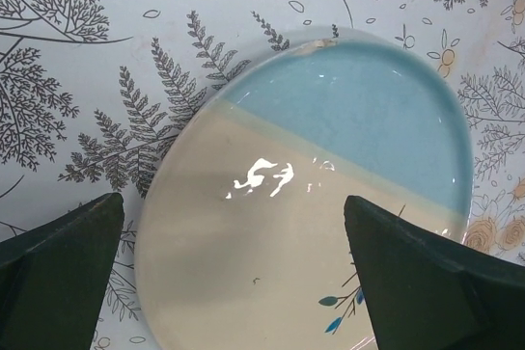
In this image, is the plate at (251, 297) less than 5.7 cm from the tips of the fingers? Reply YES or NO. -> NO
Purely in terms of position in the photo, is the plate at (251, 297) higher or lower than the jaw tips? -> lower
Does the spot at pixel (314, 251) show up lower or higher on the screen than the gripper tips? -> lower
